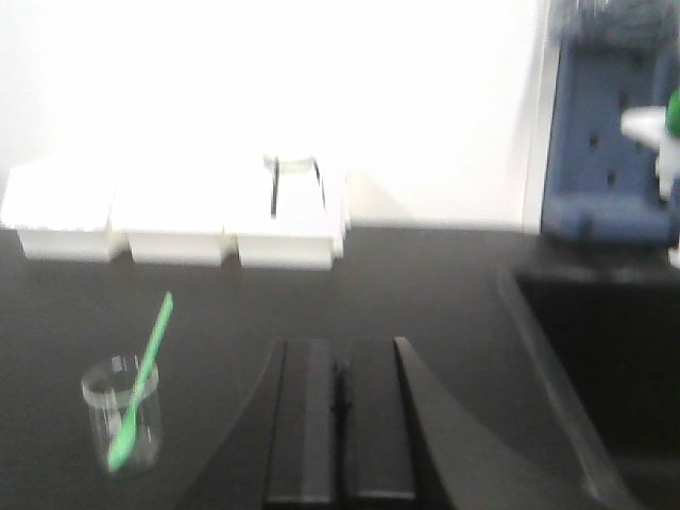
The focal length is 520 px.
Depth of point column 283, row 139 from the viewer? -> 0.890m
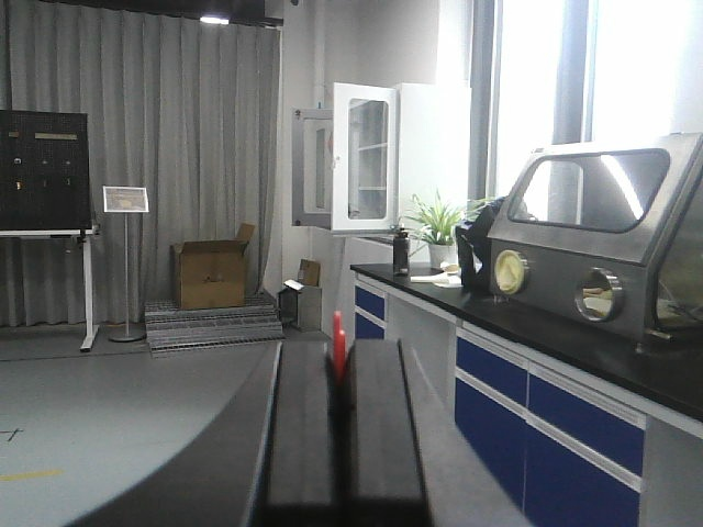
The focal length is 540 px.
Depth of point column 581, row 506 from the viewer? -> 1.357m
